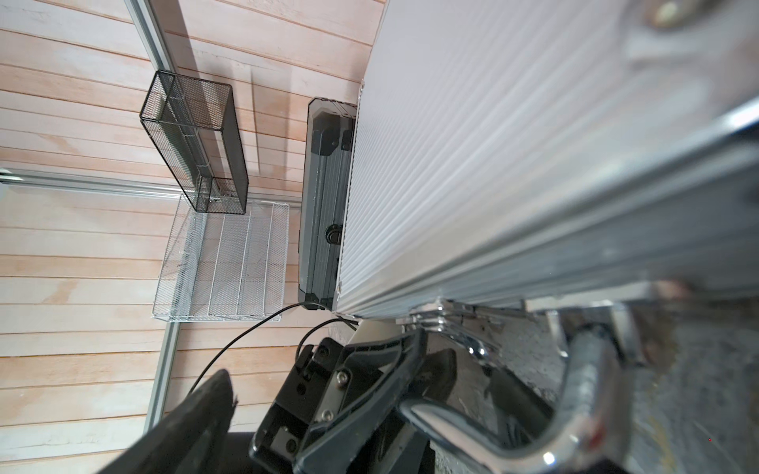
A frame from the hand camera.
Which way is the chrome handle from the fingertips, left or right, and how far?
right 1.8 inches
